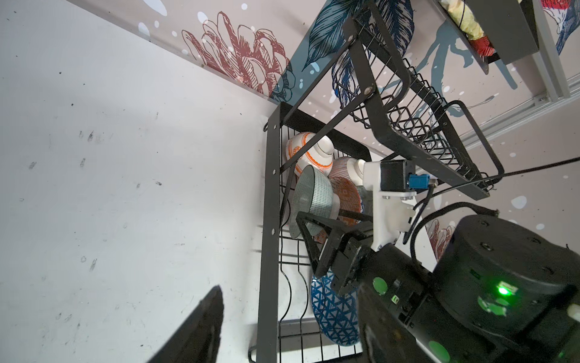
What is the distance between the camera and the spot at (336, 27)?
16.8 inches.
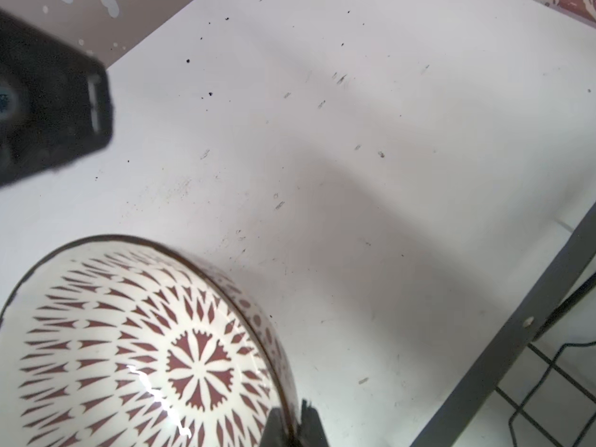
What is the distance between the camera and the spot at (255, 224)?
11.8 inches.
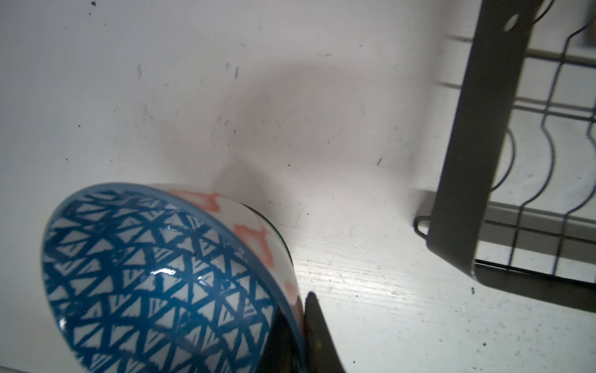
What is the distance between the camera and the spot at (197, 343)?
4.6 inches.
